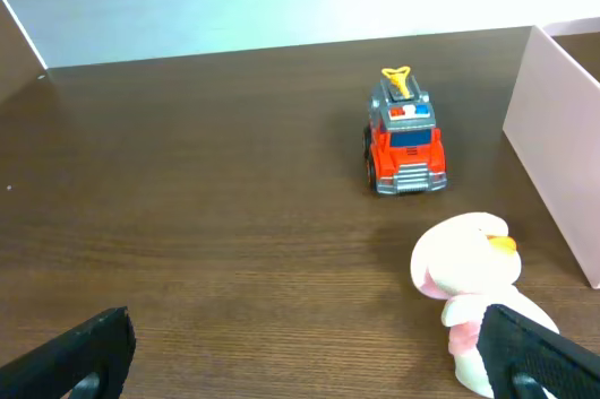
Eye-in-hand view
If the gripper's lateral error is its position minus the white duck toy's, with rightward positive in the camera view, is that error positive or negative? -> Negative
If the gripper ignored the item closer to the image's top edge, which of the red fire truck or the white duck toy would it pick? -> The white duck toy
